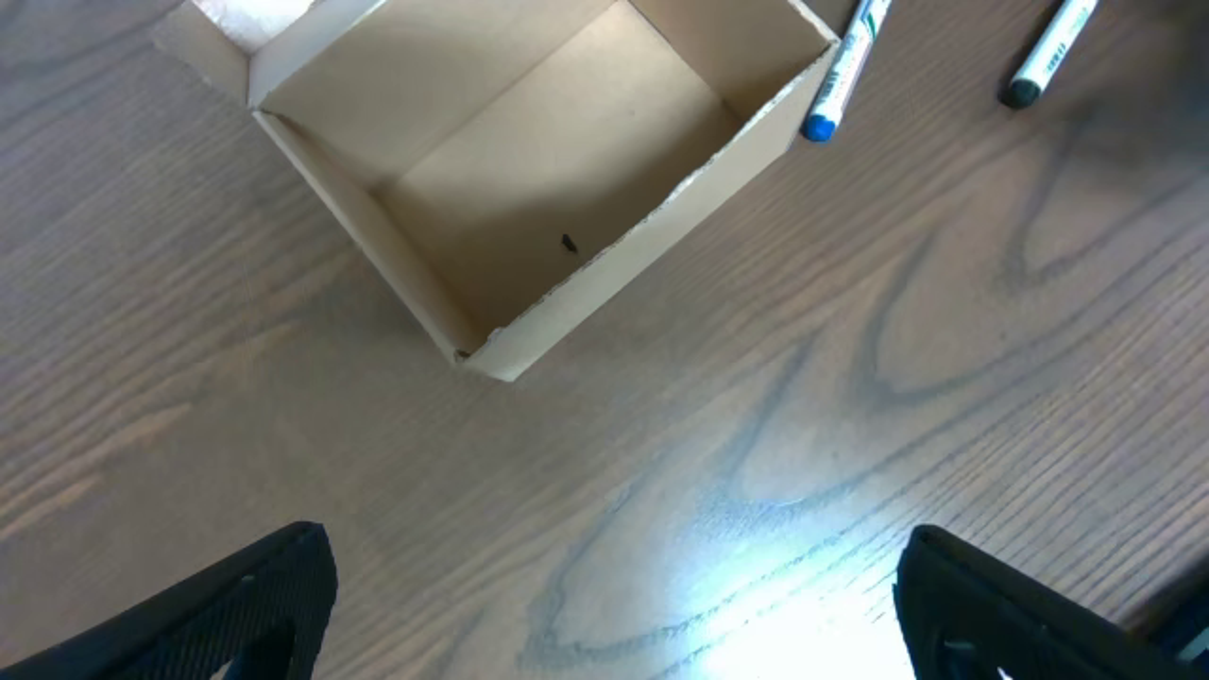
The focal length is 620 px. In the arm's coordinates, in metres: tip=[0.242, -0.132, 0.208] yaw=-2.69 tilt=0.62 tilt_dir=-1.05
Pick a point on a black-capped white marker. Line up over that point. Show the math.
Black-capped white marker: pixel (1030, 82)
Going straight down, the gripper lands at: (628, 479)
Offset right in the image: about 0.206 m
Offset up in the image: about 0.202 m
Image right, in the arm's axes = (cos(yaw), sin(yaw)) = (cos(-2.69), sin(-2.69)) = (-0.900, -0.436)
Image up, in the arm's axes = (-sin(yaw), cos(yaw)) = (0.436, -0.900)
Move = offset right * image right + offset up * image up = 0.206 * (-0.900, -0.436) + 0.202 * (0.436, -0.900) = (-0.097, -0.272) m
New position = tip + move = (0.242, -0.132) + (-0.097, -0.272) = (0.145, -0.404) m
Length of the move = sqrt((-0.097)^2 + (-0.272)^2) = 0.289 m
Lined up before the move (within 0.02 m)? 0.289 >= 0.02, so no
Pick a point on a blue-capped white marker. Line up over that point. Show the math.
Blue-capped white marker: pixel (837, 87)
Going straight down, the gripper lands at: (628, 479)
Offset right in the image: about 0.108 m
Offset up in the image: about 0.201 m
Image right, in the arm's axes = (cos(yaw), sin(yaw)) = (cos(-2.69), sin(-2.69)) = (-0.900, -0.436)
Image up, in the arm's axes = (-sin(yaw), cos(yaw)) = (0.436, -0.900)
Move = offset right * image right + offset up * image up = 0.108 * (-0.900, -0.436) + 0.201 * (0.436, -0.900) = (-0.010, -0.228) m
New position = tip + move = (0.242, -0.132) + (-0.010, -0.228) = (0.232, -0.360) m
Length of the move = sqrt((-0.010)^2 + (-0.228)^2) = 0.228 m
Lined up before the move (within 0.02 m)? 0.228 >= 0.02, so no
